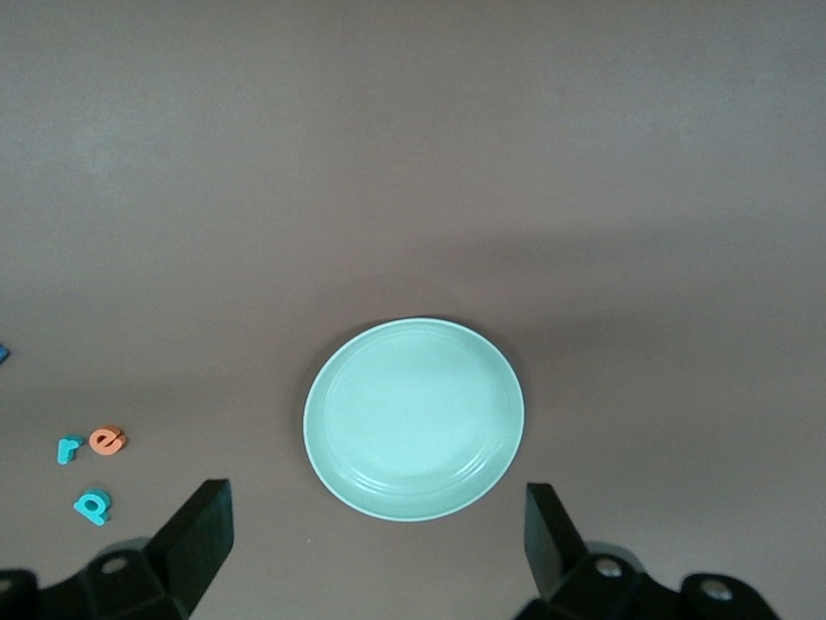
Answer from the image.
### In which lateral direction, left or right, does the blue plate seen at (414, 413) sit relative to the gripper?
right

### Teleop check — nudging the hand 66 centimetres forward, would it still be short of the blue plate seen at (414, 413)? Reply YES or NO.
NO

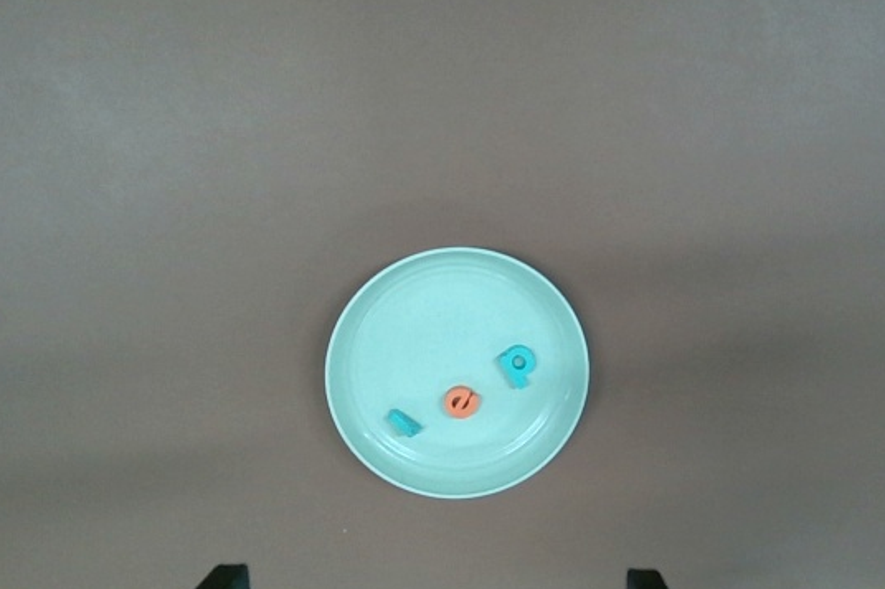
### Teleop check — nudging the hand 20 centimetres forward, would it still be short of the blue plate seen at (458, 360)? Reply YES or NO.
YES

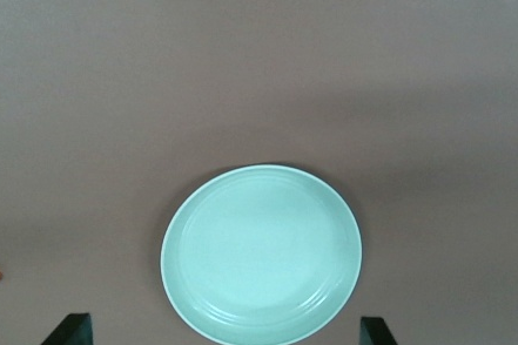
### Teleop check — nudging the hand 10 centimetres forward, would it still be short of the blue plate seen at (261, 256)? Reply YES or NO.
YES

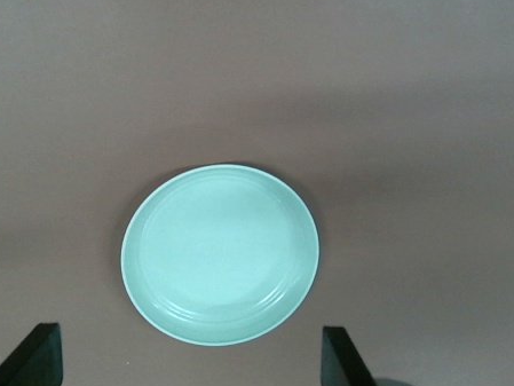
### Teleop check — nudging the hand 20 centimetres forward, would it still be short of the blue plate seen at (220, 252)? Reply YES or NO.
YES

